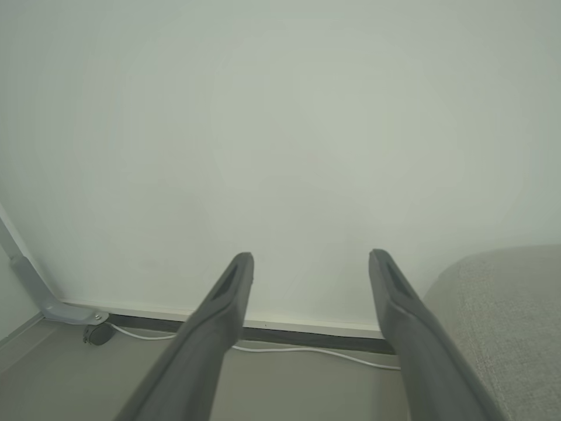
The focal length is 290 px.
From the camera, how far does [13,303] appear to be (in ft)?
2.540

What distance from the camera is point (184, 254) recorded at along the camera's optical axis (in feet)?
2.156

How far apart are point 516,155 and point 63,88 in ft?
2.519

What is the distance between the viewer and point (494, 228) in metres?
0.429

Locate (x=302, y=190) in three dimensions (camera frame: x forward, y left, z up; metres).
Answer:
(0.506, -0.039, 0.034)

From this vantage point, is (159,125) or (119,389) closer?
(159,125)

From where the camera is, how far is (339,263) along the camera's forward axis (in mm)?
546

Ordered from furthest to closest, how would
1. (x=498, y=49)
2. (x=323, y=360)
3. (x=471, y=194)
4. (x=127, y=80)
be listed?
(x=323, y=360)
(x=127, y=80)
(x=471, y=194)
(x=498, y=49)

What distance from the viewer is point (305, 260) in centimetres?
56.7

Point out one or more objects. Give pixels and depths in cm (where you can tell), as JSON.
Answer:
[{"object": "caster", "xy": [91, 330], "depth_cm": 77.1}, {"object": "white cable", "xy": [307, 349]}]

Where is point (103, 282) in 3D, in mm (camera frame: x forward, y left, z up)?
(792, 474, -194)

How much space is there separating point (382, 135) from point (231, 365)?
0.580 meters

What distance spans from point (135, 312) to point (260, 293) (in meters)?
0.386

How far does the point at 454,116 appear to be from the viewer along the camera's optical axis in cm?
38.7

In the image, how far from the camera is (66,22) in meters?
0.510

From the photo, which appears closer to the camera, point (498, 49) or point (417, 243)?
point (498, 49)

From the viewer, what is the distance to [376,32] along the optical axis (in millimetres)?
380

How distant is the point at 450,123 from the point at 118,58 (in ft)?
1.750
